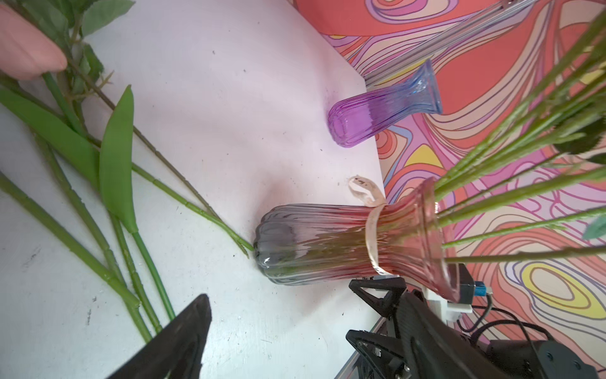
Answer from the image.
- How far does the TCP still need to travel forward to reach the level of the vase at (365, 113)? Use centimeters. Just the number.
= 41.6
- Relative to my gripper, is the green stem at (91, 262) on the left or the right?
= left
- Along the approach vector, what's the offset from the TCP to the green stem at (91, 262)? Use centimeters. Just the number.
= 6.3
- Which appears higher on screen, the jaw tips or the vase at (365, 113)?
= the vase at (365, 113)
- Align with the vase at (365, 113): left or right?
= right
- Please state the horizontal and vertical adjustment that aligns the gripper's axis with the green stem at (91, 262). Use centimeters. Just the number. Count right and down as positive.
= [-16.4, 3.6]
